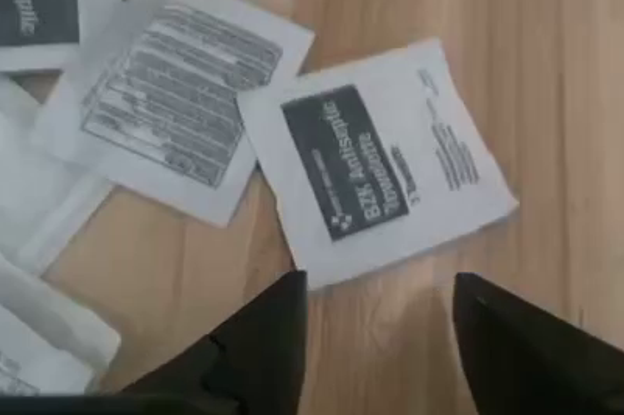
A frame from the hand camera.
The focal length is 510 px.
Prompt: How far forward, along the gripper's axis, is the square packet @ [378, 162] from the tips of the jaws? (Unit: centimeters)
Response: ~2.1 centimeters.

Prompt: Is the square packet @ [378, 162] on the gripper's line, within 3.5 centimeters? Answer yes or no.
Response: Yes.

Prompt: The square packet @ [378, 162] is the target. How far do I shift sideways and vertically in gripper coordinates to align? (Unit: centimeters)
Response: 0.3 centimeters left, then 2.2 centimeters up.

